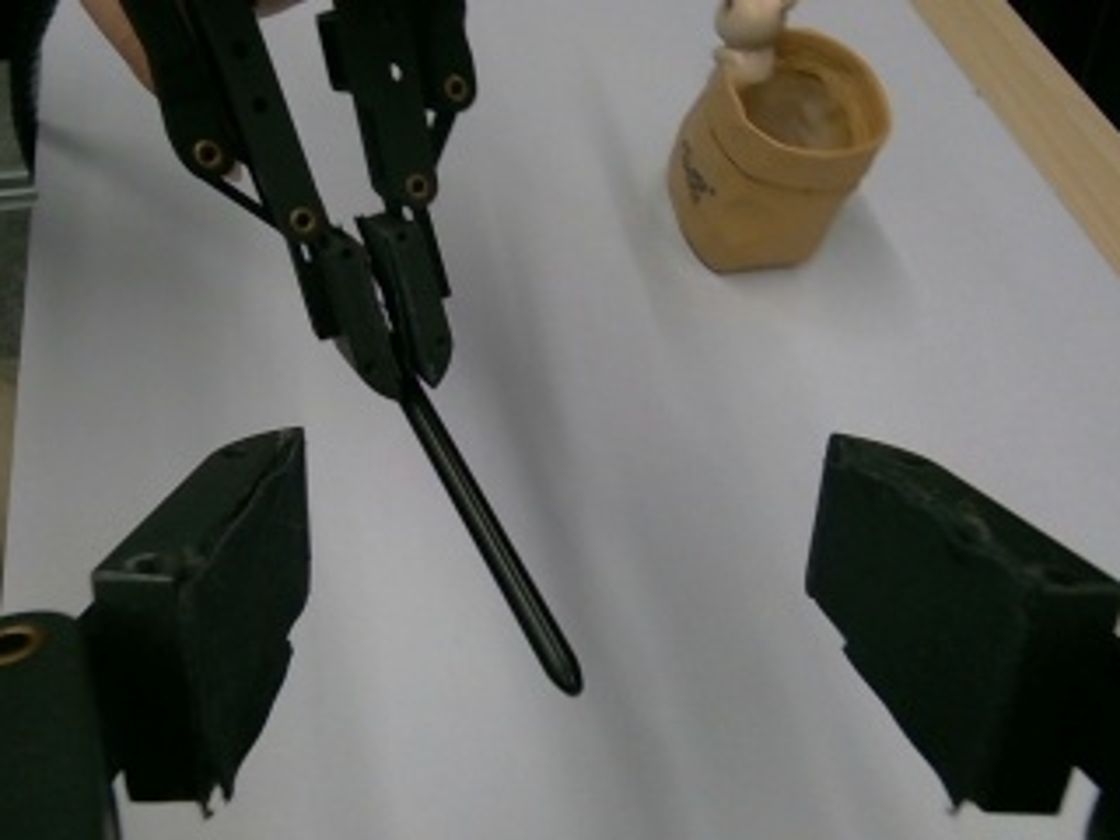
To grasp the small tan pouch seen at x=813, y=120, what opening width is needed in millimetres?
about 71 mm

How far off is the small tan pouch seen at x=813, y=120 from whoever took this picture in millimetres?
about 340 mm

